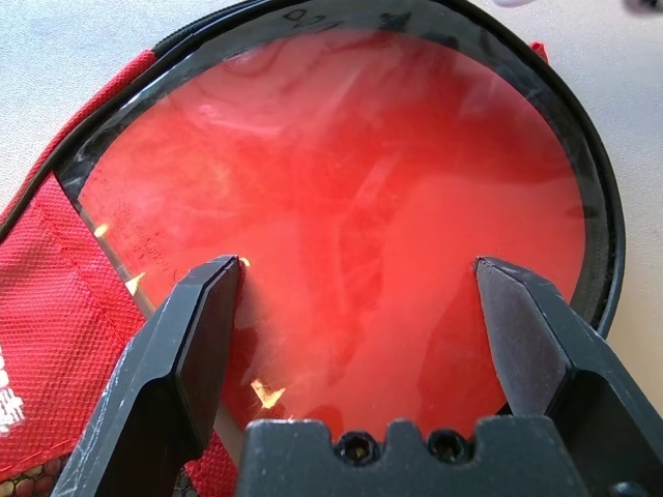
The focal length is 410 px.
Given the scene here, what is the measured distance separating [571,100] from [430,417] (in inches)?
4.95

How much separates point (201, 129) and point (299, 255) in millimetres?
58

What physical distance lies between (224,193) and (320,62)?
0.066m

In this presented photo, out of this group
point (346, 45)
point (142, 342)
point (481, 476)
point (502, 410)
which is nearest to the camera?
point (481, 476)

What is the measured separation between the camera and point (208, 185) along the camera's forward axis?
0.137 meters

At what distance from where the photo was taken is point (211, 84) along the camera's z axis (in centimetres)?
15.1

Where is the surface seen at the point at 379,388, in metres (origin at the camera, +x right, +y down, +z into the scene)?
(0.016, 0.040, 0.117)

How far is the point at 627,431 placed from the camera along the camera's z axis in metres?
0.066

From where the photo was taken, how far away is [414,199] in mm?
140

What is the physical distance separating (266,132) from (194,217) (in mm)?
41

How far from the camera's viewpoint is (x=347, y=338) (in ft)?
0.401

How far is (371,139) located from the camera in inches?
5.79

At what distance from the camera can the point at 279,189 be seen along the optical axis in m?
0.138

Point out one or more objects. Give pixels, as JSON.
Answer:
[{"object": "clear panel", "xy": [343, 207]}]

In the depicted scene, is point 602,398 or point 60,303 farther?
point 60,303

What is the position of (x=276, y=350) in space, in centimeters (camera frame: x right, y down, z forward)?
(-1.5, 3.0, 12.0)

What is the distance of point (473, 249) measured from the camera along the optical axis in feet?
0.440

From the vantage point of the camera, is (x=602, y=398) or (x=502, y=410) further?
(x=502, y=410)
